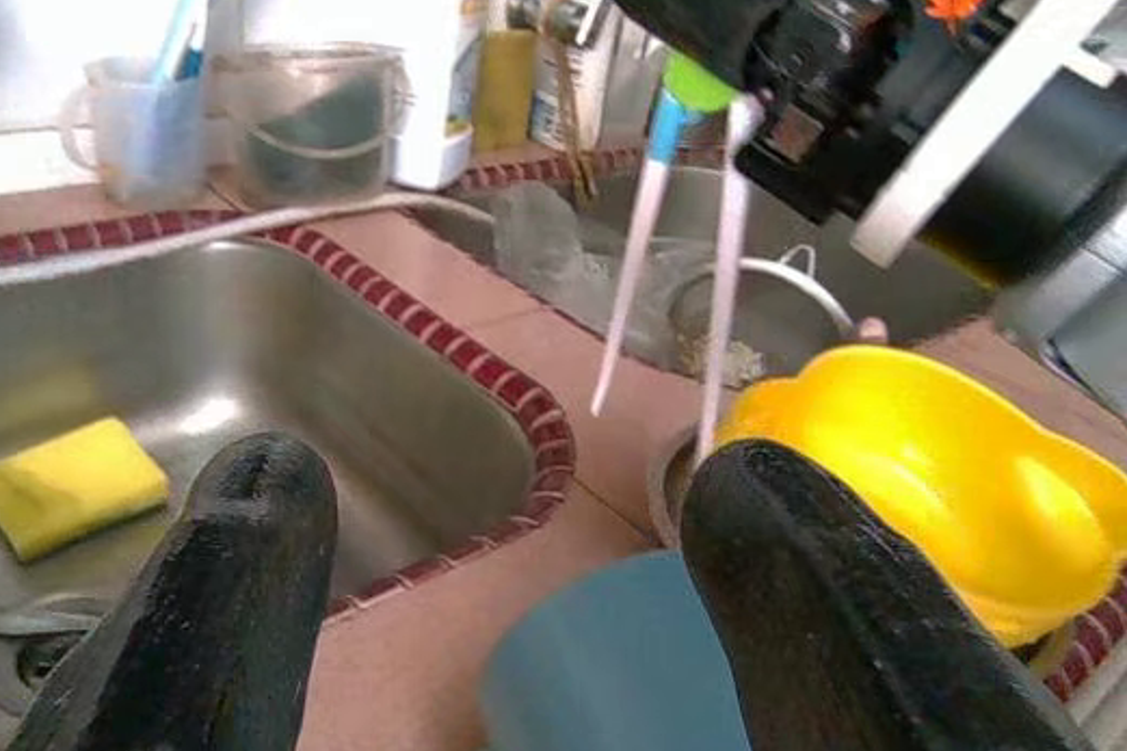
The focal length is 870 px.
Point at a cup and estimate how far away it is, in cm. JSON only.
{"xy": [150, 128], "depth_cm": 51.8}
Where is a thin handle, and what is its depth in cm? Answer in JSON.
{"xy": [78, 98], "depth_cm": 53.7}
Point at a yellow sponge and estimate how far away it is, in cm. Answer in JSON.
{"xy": [83, 481], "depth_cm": 51.8}
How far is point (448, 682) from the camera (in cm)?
26.8
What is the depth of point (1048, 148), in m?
0.16
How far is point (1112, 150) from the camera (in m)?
0.15
